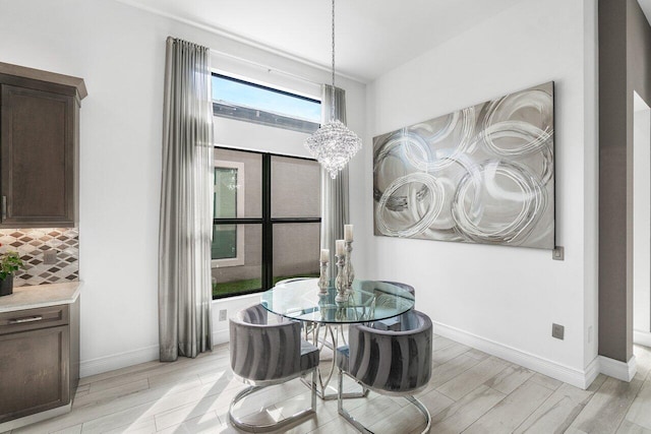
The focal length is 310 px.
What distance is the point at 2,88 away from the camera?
2.17 m

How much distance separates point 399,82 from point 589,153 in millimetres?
2329

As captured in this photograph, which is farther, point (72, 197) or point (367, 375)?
point (72, 197)

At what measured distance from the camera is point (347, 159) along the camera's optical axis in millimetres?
2691

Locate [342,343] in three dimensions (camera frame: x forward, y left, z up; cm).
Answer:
(336, -18, -135)

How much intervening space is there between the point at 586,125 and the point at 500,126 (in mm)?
640

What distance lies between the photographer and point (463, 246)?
3406mm

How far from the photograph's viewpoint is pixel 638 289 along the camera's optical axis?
3420 millimetres

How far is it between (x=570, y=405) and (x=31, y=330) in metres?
3.81

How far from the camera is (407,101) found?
403 centimetres

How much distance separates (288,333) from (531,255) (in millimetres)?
2303

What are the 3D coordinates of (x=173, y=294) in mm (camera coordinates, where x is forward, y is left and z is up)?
(3031, 1466, -745)

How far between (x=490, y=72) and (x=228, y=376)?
381 centimetres

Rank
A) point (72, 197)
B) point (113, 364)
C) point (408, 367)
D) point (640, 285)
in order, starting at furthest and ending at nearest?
1. point (640, 285)
2. point (113, 364)
3. point (72, 197)
4. point (408, 367)

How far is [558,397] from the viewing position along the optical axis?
2404 millimetres

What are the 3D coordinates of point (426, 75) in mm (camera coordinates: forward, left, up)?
(3783, -1218, 1701)

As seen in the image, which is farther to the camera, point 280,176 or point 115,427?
point 280,176

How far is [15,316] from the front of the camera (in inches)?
80.2

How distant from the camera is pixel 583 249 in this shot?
2545 millimetres

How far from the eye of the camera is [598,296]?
2752 millimetres

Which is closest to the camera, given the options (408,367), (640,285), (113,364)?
(408,367)

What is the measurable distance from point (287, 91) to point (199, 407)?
137 inches
